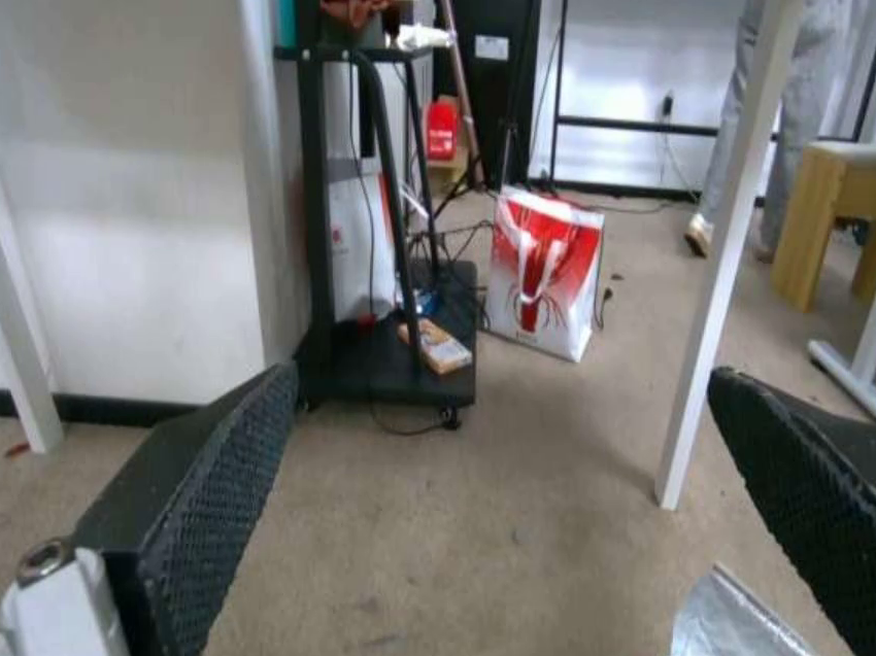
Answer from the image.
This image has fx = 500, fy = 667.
Question: Camera distance of the bag located at (547, 239), in feet? Number only.
Answer: 4.3

Question: From this photo, how wide is the bag located at (547, 239), in feet? Number only.
Answer: 0.9

